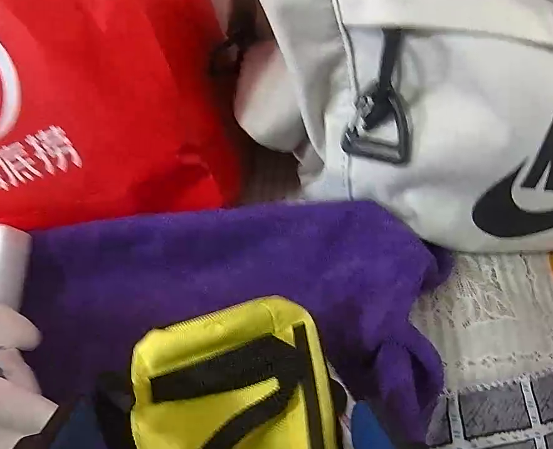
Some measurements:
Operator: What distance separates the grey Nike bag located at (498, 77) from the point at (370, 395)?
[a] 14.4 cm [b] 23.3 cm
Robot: a
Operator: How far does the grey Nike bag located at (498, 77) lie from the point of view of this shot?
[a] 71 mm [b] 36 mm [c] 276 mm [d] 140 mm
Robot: d
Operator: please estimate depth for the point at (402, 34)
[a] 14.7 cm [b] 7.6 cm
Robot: a
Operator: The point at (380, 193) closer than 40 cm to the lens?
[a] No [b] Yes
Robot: b
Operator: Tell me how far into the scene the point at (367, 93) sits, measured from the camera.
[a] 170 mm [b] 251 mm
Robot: a
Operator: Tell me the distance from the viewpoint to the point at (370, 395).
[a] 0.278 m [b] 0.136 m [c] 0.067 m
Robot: b
